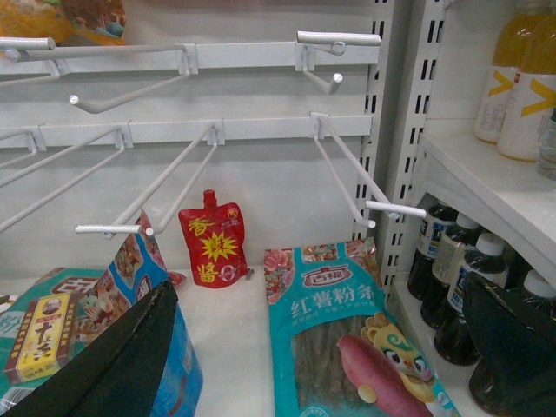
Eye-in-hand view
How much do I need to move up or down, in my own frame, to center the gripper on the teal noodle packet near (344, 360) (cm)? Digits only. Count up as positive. -28.7
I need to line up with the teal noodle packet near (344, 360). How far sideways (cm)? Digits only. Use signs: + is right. 6.3
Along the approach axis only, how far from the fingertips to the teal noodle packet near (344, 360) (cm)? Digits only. 19.5
